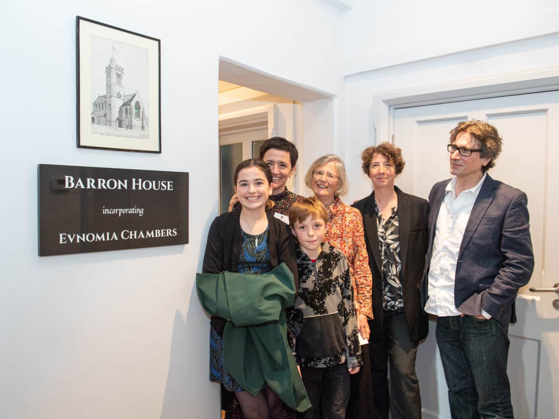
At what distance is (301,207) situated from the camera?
64.8 inches

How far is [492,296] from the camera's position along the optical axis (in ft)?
5.10

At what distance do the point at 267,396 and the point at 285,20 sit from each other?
184 centimetres

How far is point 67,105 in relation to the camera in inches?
50.3

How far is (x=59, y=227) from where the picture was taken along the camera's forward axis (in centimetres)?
125

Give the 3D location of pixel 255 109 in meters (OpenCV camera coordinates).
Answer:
(-0.19, -0.77, 3.01)

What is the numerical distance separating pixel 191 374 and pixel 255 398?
0.98ft

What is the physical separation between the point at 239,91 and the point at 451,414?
256 cm

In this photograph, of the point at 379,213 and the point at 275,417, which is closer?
the point at 275,417

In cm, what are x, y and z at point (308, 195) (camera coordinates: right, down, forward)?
(20, -10, 274)

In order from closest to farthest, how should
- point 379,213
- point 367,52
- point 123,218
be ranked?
1. point 123,218
2. point 379,213
3. point 367,52

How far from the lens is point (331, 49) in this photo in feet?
8.07

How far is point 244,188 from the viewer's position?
1.55 metres

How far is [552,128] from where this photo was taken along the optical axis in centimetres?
196

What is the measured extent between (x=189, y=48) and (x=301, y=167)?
1284 millimetres

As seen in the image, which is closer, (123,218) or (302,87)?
(123,218)

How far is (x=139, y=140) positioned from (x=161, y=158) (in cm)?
11

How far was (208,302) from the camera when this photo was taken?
1.48 metres

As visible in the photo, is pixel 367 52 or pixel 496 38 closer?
pixel 496 38

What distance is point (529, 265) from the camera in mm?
1537

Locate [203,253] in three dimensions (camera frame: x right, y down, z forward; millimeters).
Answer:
(-328, 191, 1700)

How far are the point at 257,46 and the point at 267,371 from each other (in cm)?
148

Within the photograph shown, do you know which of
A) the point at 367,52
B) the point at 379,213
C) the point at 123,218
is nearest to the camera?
the point at 123,218
